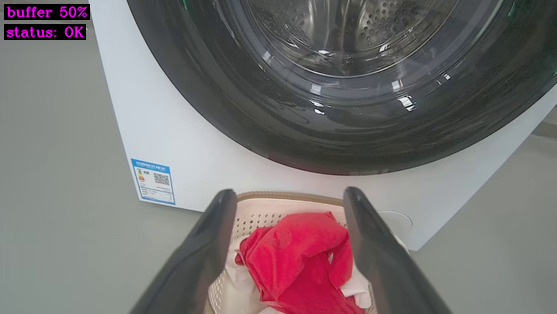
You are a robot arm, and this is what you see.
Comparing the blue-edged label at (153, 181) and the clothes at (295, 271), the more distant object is the blue-edged label.
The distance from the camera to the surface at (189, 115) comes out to 40.2 centimetres.
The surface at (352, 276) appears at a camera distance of 43.8 centimetres.
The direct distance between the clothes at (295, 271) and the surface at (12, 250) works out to 45.4 centimetres.
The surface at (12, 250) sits 42.9 centimetres from the camera.
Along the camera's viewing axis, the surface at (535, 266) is 67.8 centimetres out.
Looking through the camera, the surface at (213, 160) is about 45.3 centimetres away.
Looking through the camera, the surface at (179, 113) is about 40.0 centimetres away.
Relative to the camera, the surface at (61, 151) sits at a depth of 58.3 centimetres.
